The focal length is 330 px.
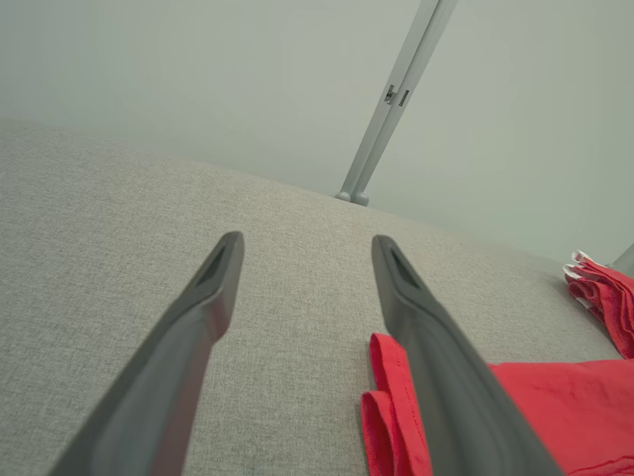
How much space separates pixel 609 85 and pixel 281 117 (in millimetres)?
732

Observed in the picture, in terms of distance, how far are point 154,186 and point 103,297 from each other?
14.9 cm

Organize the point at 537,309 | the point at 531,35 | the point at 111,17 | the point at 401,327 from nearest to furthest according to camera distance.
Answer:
the point at 401,327 < the point at 537,309 < the point at 111,17 < the point at 531,35

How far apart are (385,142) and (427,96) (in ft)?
0.408

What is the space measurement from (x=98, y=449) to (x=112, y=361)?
0.153m

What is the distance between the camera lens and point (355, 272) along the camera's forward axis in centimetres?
31.0

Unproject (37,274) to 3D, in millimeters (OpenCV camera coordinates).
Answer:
(-181, 24, 194)

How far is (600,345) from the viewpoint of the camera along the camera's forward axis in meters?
0.368

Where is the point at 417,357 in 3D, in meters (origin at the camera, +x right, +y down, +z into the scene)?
(0.023, 0.027, 0.076)

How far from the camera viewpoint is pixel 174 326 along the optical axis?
0.226 ft

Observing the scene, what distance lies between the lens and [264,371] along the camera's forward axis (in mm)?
202

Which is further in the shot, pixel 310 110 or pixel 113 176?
pixel 310 110

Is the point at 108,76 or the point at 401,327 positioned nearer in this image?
the point at 401,327

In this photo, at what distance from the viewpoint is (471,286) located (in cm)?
36.6

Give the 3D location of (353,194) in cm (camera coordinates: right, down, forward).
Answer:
(8.8, -10.7, 78.8)

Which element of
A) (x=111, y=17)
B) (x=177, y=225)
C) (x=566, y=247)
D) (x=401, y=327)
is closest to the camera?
(x=401, y=327)

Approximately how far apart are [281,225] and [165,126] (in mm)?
462

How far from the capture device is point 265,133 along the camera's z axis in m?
0.670

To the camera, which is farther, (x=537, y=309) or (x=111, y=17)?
(x=111, y=17)

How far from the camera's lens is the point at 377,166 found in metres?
0.760

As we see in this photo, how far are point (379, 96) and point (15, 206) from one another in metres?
0.622

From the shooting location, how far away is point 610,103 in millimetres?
740

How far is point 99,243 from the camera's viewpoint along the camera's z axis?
0.230m
